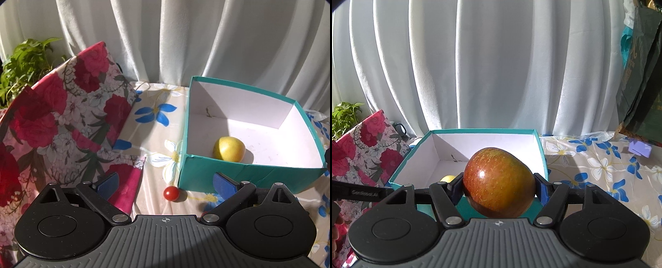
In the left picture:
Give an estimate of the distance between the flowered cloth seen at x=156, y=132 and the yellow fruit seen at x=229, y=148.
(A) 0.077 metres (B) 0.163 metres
(B) 0.163 metres
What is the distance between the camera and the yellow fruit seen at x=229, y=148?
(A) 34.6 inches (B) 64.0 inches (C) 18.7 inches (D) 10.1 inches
(D) 10.1 inches
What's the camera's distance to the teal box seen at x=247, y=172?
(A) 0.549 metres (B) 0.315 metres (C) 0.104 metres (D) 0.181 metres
(D) 0.181 metres
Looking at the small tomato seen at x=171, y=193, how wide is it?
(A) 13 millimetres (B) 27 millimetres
(B) 27 millimetres
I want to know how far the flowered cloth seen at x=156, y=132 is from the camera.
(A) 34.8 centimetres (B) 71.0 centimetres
(A) 34.8 centimetres
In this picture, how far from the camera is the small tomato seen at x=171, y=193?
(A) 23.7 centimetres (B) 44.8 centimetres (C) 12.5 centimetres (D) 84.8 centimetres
(A) 23.7 centimetres
